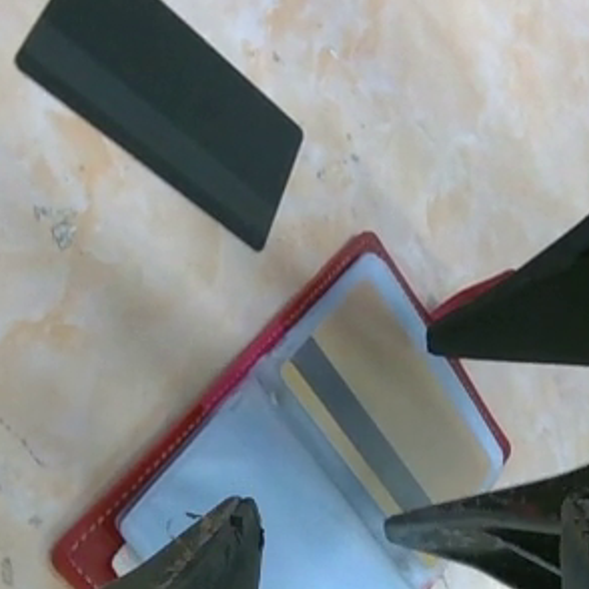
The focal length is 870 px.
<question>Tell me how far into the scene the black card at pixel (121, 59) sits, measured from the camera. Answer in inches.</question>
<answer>9.6</answer>
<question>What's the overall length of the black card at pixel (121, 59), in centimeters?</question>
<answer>8.3</answer>
